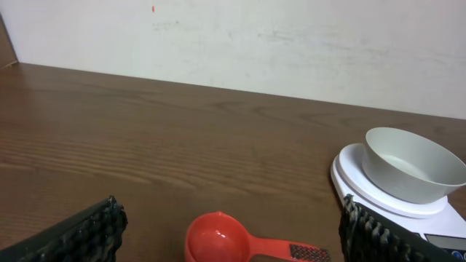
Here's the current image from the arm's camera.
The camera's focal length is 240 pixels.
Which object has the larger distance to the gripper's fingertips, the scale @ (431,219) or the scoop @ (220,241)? scale
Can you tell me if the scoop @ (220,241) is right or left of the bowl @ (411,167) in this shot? left
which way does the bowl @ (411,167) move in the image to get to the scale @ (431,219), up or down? down
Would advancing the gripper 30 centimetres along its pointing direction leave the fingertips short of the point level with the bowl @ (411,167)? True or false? false
